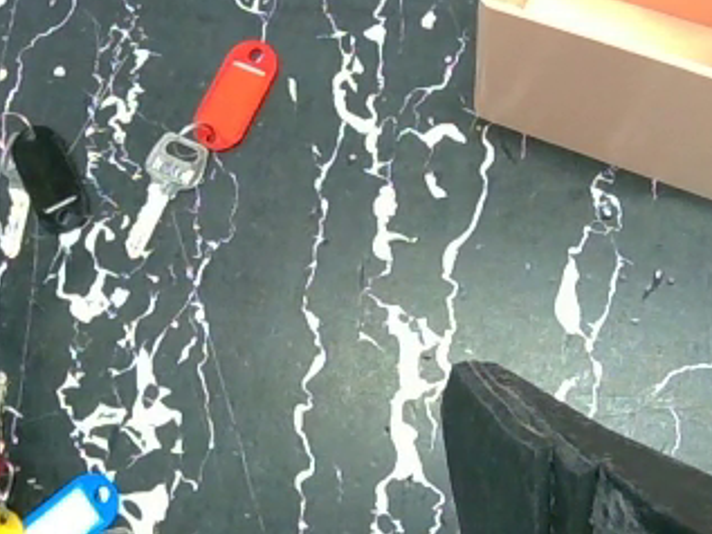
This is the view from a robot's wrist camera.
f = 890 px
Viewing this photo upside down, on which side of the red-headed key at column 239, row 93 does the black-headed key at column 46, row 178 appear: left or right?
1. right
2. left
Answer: 1. right
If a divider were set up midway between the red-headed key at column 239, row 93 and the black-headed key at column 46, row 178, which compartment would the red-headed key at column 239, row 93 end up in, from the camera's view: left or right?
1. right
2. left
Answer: 1. right
